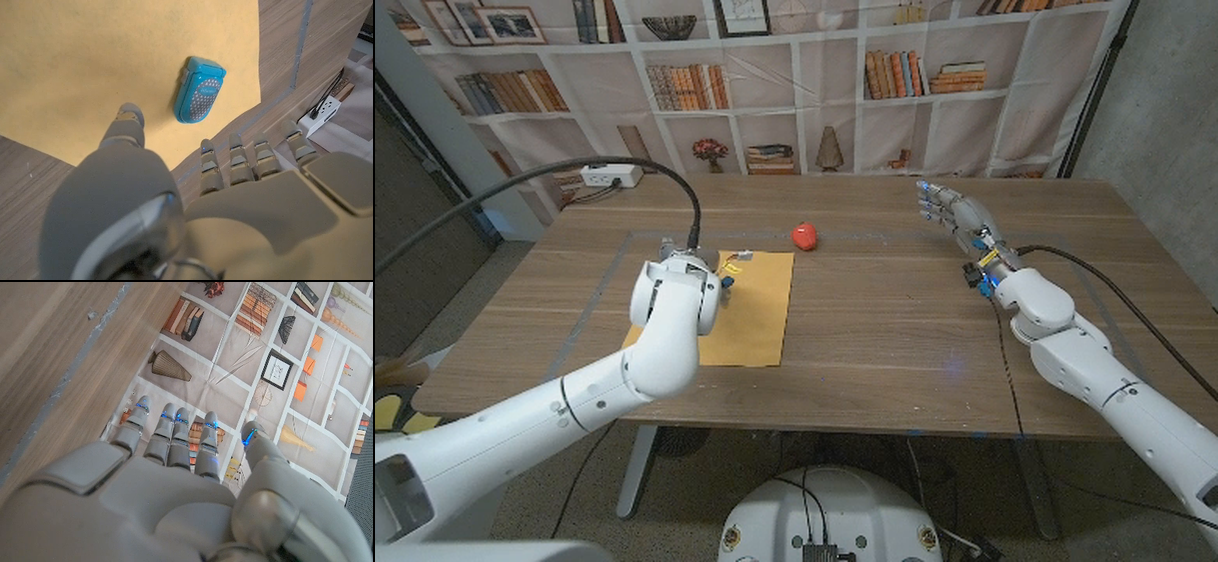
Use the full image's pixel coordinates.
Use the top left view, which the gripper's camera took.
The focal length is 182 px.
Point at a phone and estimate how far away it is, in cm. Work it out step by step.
Location: (199, 88)
Opposite edges: (180, 86), (216, 98)
Apparent size = sqrt((216 - 180)**2 + (98 - 86)**2) = 38 px
Actual size ~ 5.5 cm
Depth = focal length * actual size / apparent size = 182 * 5.5 / 38 = 26.3 cm
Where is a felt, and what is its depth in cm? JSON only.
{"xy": [64, 74], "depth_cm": 16.9}
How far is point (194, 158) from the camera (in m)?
0.390
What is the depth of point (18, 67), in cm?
14.9
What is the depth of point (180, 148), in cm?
34.1
